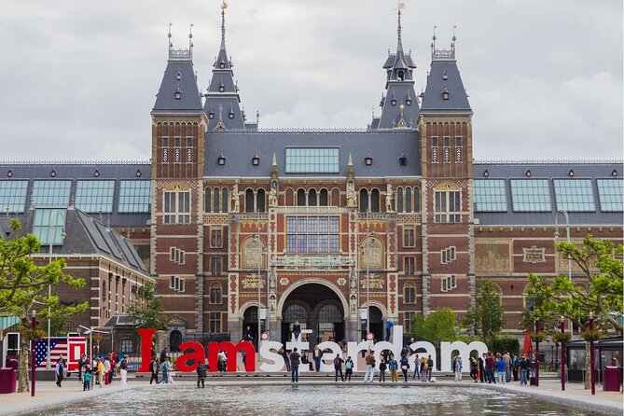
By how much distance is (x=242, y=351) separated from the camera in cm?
7381

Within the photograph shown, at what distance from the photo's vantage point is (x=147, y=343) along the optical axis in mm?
63375

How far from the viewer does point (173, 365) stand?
6619cm

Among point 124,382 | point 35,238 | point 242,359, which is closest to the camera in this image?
point 35,238

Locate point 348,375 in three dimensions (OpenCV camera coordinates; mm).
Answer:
(1894, 8716, 57844)

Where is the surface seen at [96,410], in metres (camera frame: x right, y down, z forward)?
(-7.01, 6.60, 36.12)

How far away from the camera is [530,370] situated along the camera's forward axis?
55.2 meters

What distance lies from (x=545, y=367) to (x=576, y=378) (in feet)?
64.7

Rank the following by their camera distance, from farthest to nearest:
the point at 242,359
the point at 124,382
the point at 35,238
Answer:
the point at 242,359, the point at 124,382, the point at 35,238

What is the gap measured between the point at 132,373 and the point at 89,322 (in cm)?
1317

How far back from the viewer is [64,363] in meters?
57.1

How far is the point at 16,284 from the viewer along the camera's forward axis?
43.6 metres

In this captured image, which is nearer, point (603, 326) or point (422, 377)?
point (603, 326)

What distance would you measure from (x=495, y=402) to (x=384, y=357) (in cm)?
2062

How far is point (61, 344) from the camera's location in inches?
2367

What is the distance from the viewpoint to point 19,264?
4381 centimetres

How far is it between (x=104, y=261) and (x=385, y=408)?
146ft

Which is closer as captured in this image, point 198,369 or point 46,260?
point 198,369

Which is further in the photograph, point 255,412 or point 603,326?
point 603,326

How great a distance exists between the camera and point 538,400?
41719mm

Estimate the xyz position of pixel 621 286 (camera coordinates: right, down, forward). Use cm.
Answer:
(1216, 309, 4362)

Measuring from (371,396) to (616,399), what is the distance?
932 centimetres

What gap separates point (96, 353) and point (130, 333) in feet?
21.2
